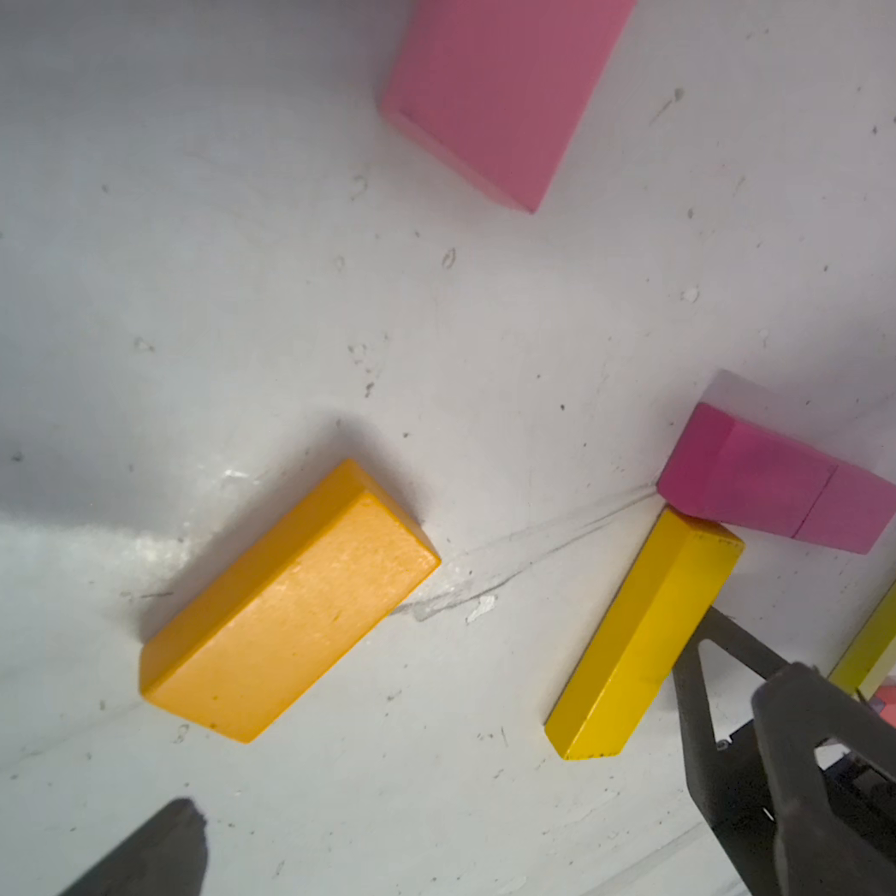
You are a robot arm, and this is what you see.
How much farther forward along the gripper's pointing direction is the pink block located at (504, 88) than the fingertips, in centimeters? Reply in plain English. Along where the gripper points, the separation between its tips and the pink block located at (504, 88) is 4.9 cm.
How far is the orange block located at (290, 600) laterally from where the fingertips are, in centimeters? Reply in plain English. In the left-right direction, the orange block located at (290, 600) is displaced from the claw by 4.4 cm to the left.
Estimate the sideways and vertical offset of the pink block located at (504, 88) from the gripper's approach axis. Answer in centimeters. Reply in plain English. The sideways and vertical offset from the gripper's axis to the pink block located at (504, 88) is 0.1 cm to the right and 10.2 cm up.
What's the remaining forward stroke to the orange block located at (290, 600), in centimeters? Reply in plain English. To be level with the orange block located at (290, 600), the gripper must still advance 3.7 cm.
